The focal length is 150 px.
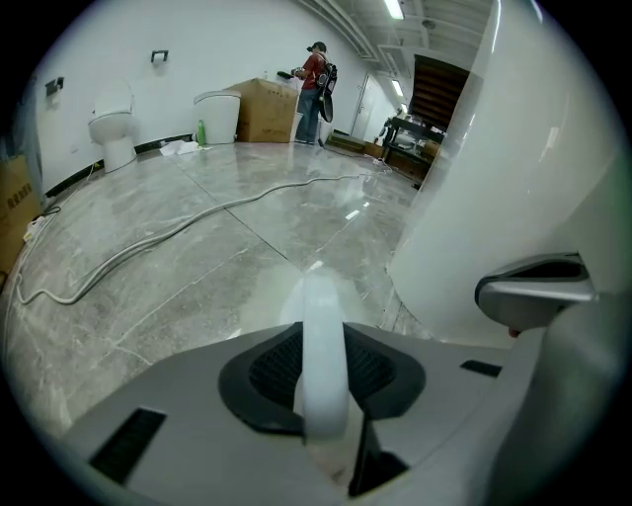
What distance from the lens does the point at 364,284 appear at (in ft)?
0.73

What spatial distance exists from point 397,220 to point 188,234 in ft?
1.77

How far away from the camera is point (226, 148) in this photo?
0.85 meters

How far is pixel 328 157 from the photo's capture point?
1125 mm

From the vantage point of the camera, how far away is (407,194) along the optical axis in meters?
0.82

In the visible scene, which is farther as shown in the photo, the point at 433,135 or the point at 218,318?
the point at 433,135

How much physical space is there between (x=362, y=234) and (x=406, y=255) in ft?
0.41

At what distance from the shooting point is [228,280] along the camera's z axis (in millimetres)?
177

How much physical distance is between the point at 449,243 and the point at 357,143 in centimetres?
340.5

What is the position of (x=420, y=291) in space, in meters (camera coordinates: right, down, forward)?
(0.148, 0.056, 0.185)

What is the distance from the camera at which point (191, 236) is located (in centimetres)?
21.3

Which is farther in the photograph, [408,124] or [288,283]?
[408,124]

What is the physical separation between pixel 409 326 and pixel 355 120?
510.1 cm

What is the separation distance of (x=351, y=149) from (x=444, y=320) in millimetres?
3275

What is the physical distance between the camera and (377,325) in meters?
0.17

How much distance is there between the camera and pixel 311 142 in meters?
1.94

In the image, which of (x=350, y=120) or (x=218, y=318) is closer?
(x=218, y=318)

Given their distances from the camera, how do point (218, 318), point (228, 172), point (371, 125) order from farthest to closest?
point (371, 125) > point (228, 172) > point (218, 318)

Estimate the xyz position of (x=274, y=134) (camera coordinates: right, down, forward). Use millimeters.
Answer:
(-462, -1269, 1341)

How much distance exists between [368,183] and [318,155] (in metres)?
0.63

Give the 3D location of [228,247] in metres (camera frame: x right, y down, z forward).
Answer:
(-0.140, -0.007, 0.217)

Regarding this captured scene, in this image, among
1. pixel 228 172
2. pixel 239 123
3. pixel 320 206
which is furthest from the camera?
pixel 239 123

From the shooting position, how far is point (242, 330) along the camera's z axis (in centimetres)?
13.9
